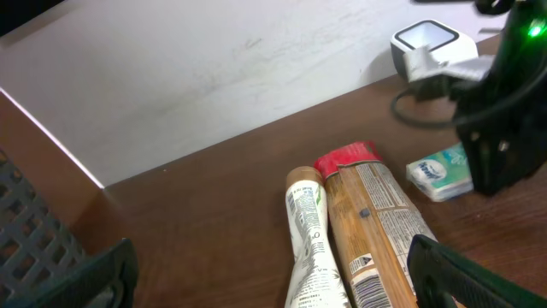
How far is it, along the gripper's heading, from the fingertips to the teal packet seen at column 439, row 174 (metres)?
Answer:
0.168
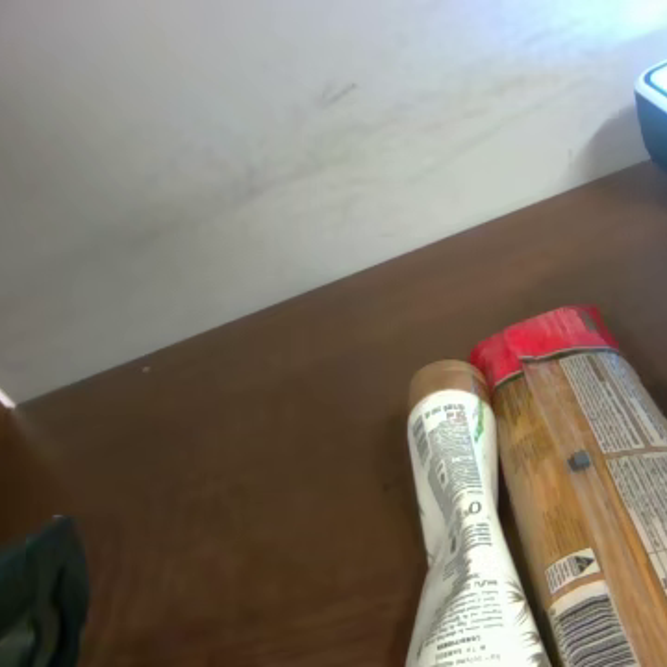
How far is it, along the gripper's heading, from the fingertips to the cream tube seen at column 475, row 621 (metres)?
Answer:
0.081
